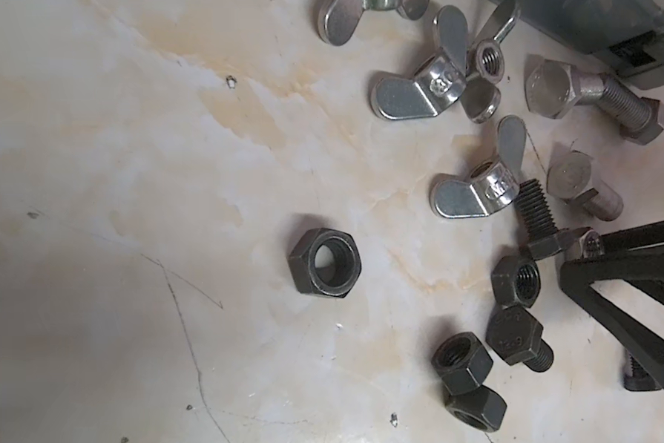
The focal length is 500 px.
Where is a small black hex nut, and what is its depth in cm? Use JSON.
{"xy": [330, 280], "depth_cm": 16.5}
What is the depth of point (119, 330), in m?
0.132
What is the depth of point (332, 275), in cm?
16.6
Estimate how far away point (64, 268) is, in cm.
12.5
